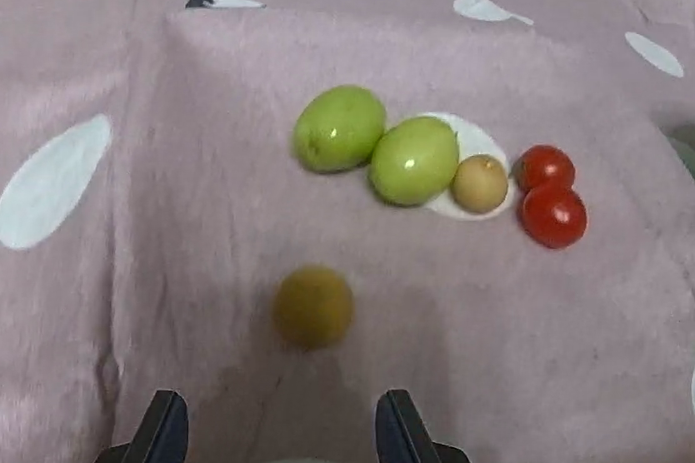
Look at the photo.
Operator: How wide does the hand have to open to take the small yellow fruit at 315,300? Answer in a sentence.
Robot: The estimated width of the small yellow fruit at 315,300 is 0.027 m.
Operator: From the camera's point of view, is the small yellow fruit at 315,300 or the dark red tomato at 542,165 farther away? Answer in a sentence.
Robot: Between the dark red tomato at 542,165 and the small yellow fruit at 315,300, the more distant from the lens is the dark red tomato.
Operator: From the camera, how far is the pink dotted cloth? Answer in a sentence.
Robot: The pink dotted cloth sits 0.205 m from the camera.
